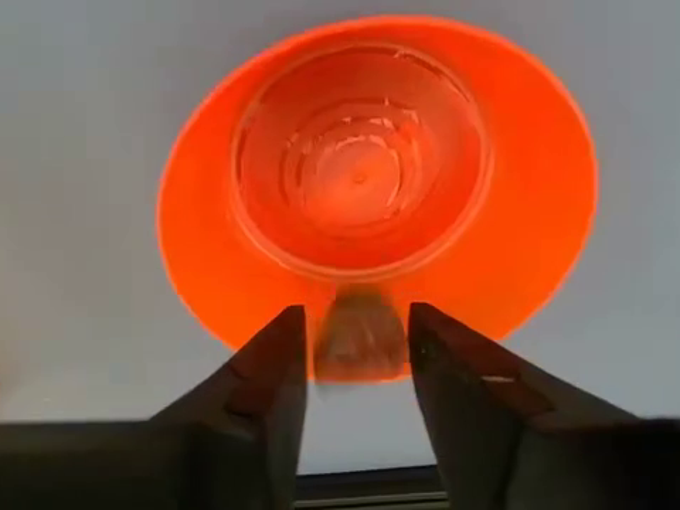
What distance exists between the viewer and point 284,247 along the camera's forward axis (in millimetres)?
175

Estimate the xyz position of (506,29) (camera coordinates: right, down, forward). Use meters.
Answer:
(0.049, -0.067, 0.139)

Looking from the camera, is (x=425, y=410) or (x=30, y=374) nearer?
(x=425, y=410)

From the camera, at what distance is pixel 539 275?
14.6cm

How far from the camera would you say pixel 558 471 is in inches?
2.14

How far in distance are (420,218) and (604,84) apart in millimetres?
72

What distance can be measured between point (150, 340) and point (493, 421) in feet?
0.566

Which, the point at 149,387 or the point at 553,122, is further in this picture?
the point at 149,387

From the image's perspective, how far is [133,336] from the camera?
7.88 inches

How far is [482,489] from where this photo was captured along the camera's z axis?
0.073 metres

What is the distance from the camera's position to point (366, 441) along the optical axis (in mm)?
259

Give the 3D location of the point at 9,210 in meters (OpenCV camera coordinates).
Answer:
(-0.121, -0.016, 0.160)

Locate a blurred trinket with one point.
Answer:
[359,336]

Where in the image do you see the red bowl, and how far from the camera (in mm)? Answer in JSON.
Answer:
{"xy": [377, 184], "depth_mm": 164}

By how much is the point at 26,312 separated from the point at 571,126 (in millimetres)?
211

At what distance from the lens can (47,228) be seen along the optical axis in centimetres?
16.5

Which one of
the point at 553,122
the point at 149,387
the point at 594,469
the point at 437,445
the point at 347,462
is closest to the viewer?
the point at 594,469

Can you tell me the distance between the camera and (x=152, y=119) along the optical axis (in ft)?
0.476

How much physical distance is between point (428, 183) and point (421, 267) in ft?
0.114
